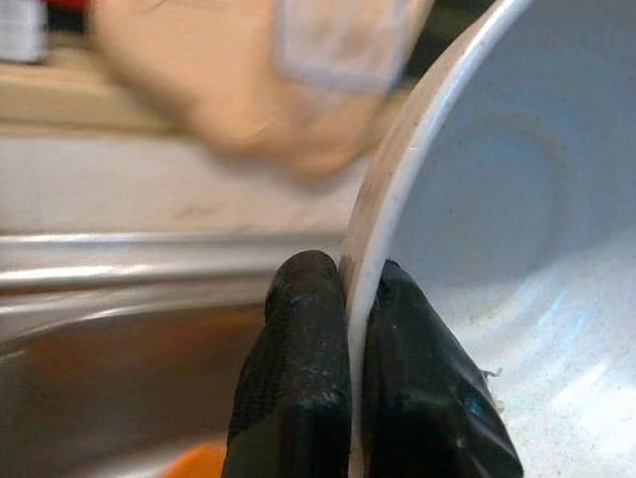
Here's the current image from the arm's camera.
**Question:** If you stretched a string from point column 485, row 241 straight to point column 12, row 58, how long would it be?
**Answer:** About 37.3 centimetres.

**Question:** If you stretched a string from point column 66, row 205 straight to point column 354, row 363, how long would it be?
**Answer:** About 36.2 centimetres.

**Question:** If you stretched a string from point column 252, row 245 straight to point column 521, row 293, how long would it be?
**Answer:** About 30.3 centimetres.

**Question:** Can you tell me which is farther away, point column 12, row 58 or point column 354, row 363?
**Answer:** Point column 12, row 58.

